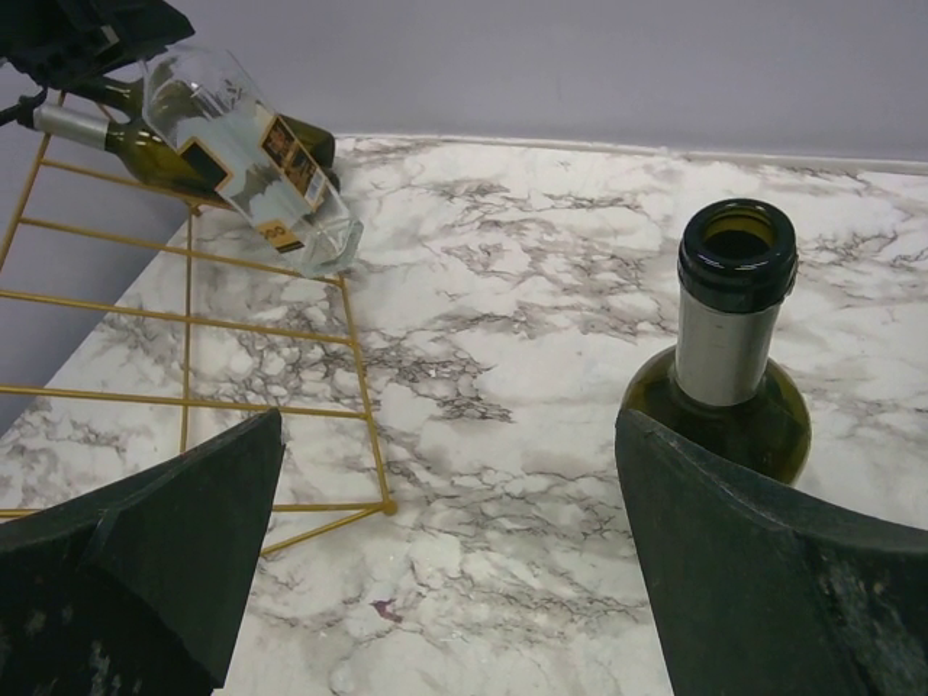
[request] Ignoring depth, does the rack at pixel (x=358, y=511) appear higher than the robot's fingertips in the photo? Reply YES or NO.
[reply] NO
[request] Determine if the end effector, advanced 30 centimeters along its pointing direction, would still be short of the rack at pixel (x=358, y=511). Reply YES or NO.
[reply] NO
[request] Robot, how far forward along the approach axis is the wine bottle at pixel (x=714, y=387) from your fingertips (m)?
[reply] 0.029 meters
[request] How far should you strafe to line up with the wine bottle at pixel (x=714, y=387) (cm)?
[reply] right: 8.7 centimeters
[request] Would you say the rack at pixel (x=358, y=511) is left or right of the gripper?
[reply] left
